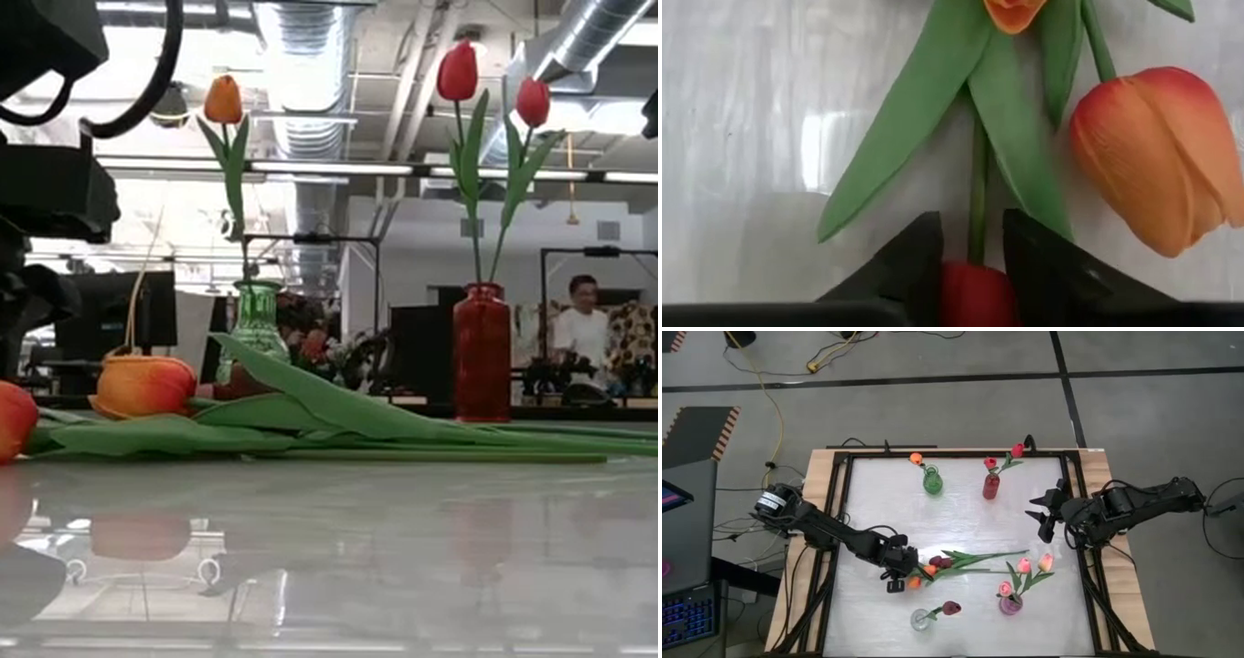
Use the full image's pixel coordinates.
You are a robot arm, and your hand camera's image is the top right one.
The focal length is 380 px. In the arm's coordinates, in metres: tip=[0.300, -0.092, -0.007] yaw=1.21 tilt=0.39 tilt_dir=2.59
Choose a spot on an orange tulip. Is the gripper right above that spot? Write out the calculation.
Orange tulip: at (1161, 158)
Where the gripper would land: (970, 228)
Offset right in the image ≈ 0.042 m
Offset up in the image ≈ 0.019 m
Image right, in the arm's axes = (cos(yaw), sin(yaw)) = (cos(1.21), sin(1.21)) = (0.353, 0.936)
Image up, in the arm's axes = (-sin(yaw), cos(yaw)) = (-0.936, 0.353)
Move = offset right × image right + offset up × image up = 0.042 × (0.353, 0.936) + 0.019 × (-0.936, 0.353) = (-0.003, 0.046) m
Target = tip + move = (0.300, -0.092) + (-0.003, 0.046) = (0.297, -0.046) m
Length of the move = √((-0.003)² + 0.046²) = 0.046 m
Lined up (within 0.02 m)? 0.046 ≥ 0.02, so no
